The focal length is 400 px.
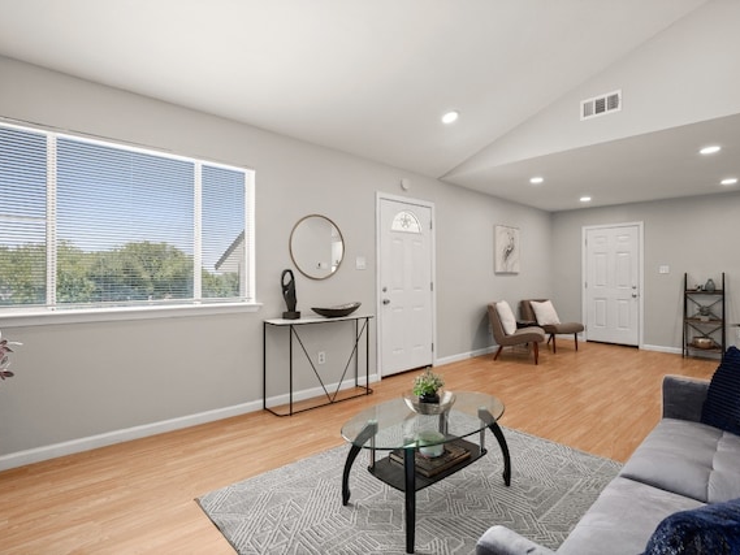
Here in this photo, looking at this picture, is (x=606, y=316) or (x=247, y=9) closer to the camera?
(x=247, y=9)

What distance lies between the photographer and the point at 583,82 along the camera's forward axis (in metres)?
3.82

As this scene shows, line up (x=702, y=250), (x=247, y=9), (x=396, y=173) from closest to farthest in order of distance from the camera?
(x=247, y=9) → (x=396, y=173) → (x=702, y=250)

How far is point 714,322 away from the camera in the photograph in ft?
18.6

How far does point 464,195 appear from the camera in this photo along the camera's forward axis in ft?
18.3

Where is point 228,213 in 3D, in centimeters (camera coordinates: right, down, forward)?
(-124, -55, 342)

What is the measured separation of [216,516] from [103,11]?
2781mm

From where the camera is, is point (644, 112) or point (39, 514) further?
point (644, 112)

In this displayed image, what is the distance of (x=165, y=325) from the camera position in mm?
2994

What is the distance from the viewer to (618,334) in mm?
6615

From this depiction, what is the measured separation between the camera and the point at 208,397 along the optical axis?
126 inches

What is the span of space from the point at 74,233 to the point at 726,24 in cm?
505

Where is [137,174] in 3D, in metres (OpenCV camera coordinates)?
(-1.75, -0.77, 2.94)

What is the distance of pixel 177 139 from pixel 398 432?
107 inches

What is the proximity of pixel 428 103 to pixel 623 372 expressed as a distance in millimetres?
3905

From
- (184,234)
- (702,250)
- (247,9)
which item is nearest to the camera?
(247,9)

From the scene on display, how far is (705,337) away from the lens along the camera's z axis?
5.75m

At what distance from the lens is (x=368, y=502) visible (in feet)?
6.74

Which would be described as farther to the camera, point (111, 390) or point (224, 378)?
point (224, 378)

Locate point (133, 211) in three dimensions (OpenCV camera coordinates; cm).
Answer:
(-177, -50, 293)

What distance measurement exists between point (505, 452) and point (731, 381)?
3.66 feet

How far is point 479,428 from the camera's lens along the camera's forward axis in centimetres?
200

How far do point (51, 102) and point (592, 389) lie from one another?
16.9 ft
